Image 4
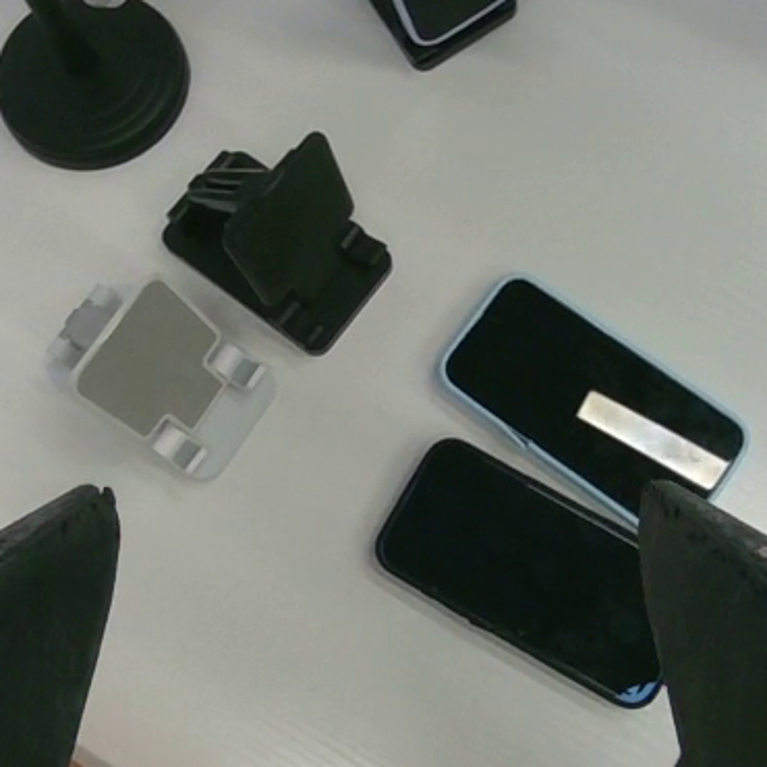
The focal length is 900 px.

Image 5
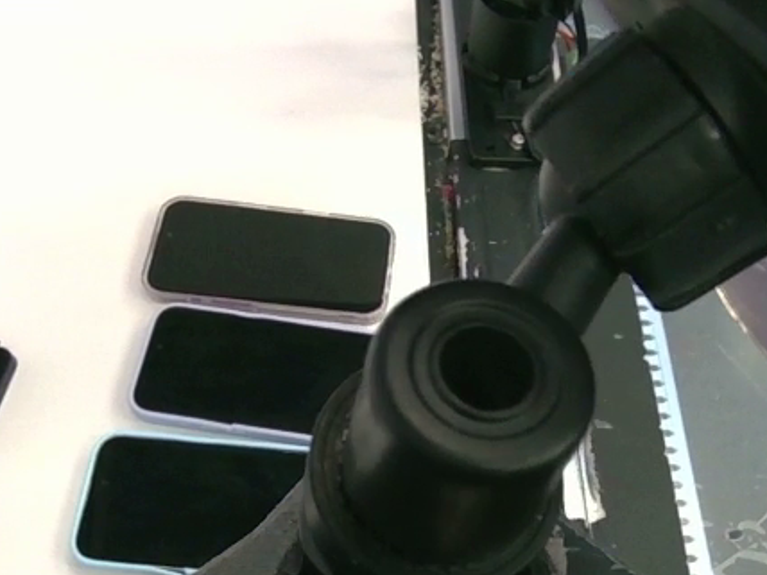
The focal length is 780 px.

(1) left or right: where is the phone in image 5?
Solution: left
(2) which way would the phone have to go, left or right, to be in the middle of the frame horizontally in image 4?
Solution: left
